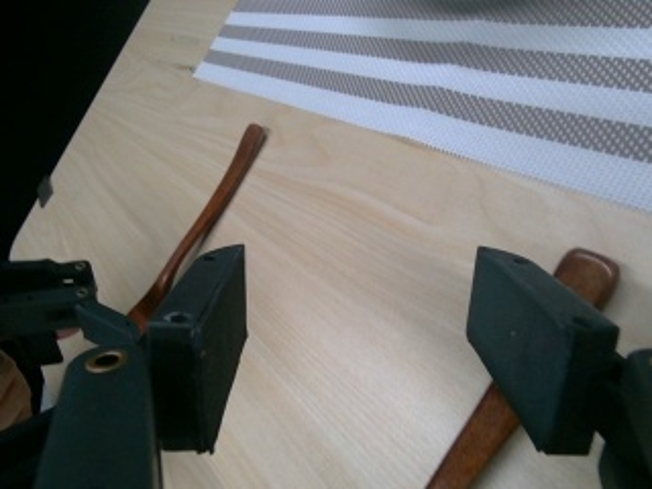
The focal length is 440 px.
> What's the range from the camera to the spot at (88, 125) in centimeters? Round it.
47 cm
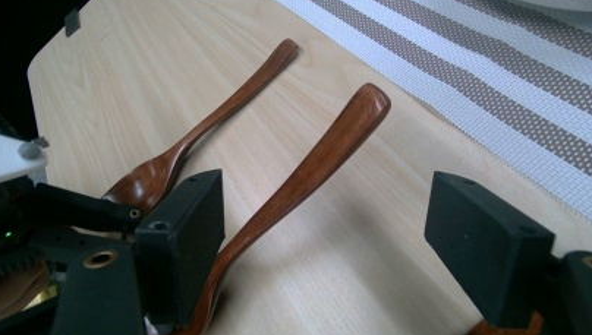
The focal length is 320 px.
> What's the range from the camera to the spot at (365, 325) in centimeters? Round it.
14 cm
